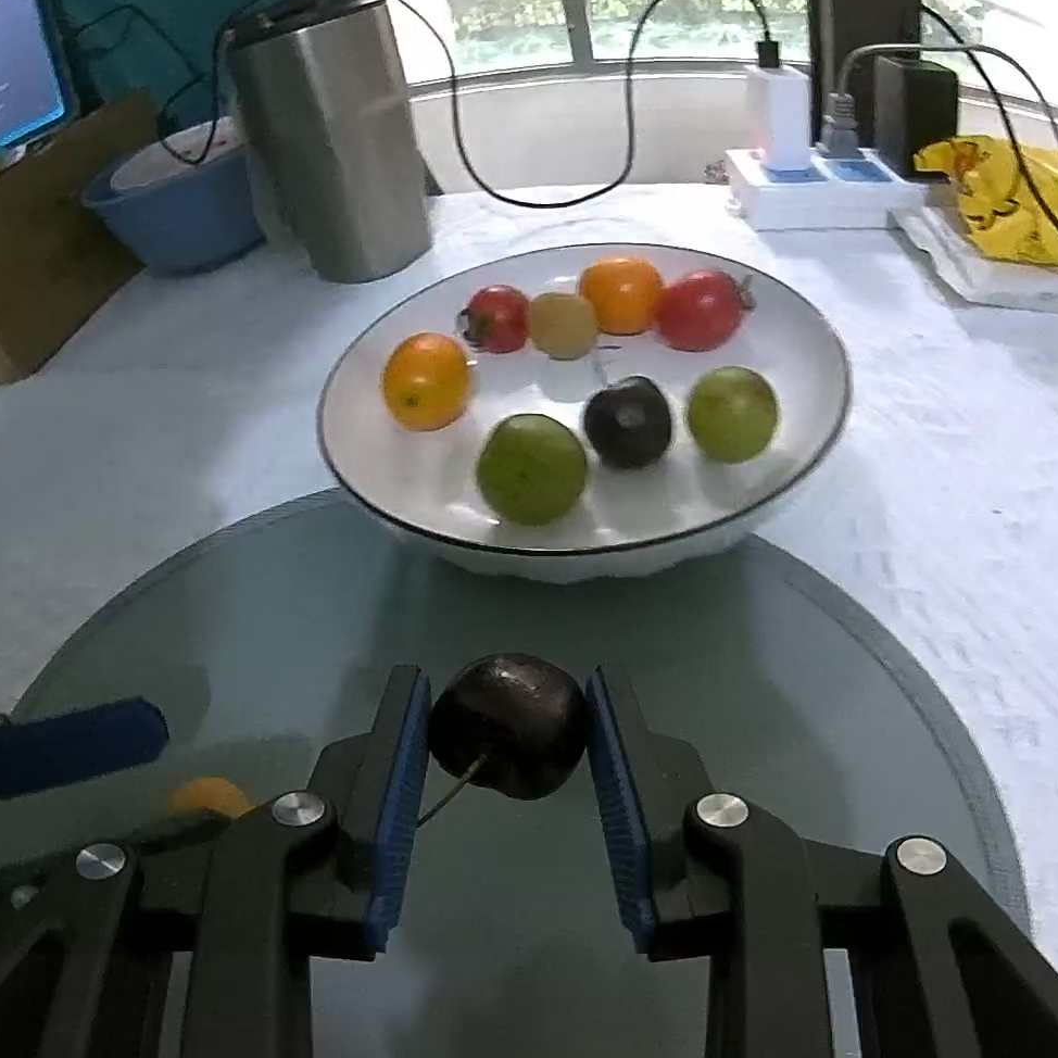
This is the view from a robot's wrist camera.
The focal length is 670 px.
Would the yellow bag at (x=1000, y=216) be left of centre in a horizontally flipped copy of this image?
yes

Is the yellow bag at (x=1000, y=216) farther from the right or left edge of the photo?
left

